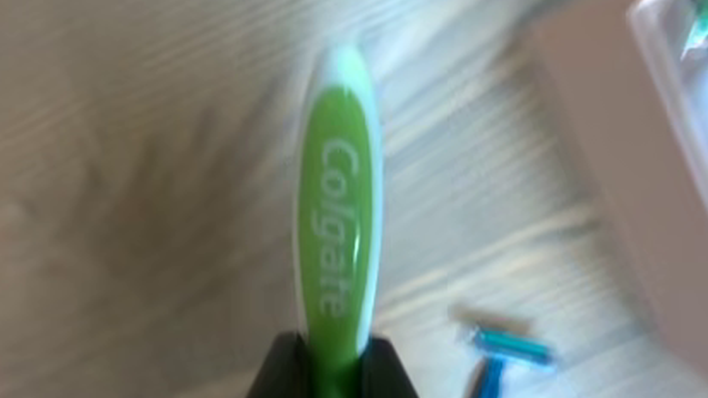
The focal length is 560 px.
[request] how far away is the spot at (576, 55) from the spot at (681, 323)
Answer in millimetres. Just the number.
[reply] 142
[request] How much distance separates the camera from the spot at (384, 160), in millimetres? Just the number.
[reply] 262
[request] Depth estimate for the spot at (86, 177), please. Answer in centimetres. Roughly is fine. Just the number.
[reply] 25
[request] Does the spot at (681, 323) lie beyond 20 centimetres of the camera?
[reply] Yes.
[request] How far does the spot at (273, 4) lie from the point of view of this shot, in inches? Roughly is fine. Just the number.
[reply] 10
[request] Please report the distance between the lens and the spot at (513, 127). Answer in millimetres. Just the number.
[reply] 265
